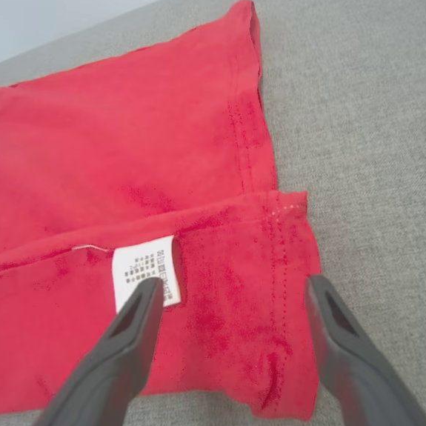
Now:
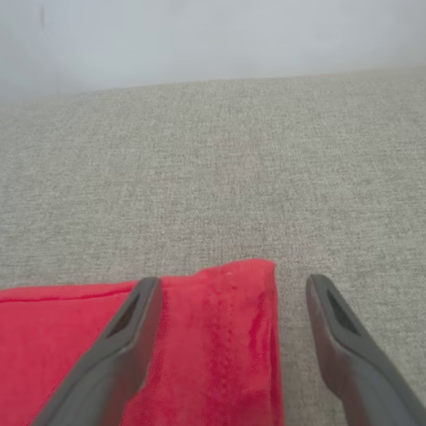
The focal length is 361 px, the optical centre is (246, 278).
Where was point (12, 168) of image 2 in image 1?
[122, 28]
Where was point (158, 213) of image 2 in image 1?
[200, 19]
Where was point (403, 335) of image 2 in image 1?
[319, 22]
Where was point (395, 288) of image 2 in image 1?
[319, 9]
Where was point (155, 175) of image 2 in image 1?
[197, 8]
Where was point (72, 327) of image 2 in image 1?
[167, 59]
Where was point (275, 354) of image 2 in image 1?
[258, 41]
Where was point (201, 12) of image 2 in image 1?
out of view
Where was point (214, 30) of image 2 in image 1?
out of view
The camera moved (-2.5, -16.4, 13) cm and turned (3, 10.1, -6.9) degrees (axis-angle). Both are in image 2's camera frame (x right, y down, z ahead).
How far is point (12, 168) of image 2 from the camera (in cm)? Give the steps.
In image 1: (122, 28)
Lens distortion: too large to triangulate
Depth by eye ≈ 16.9 cm
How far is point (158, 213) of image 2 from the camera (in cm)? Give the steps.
In image 1: (200, 19)
Lens distortion: too large to triangulate
Depth by eye ≈ 14.5 cm
